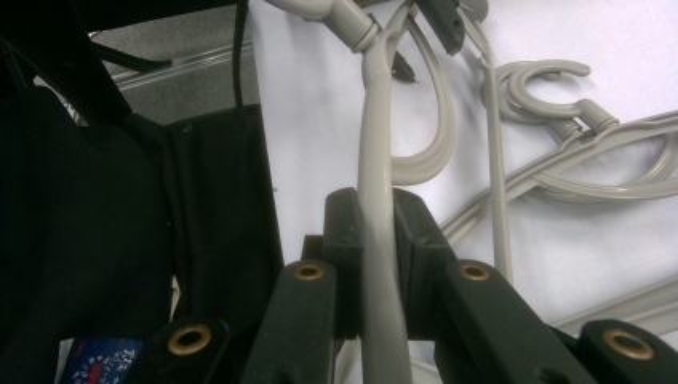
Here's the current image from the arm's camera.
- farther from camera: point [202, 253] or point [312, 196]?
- Point [202, 253]
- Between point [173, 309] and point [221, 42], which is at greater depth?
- Point [221, 42]
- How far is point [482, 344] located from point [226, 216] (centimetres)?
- Roughly 29.9 cm
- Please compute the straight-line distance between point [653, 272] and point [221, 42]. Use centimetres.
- Roughly 151.3 cm
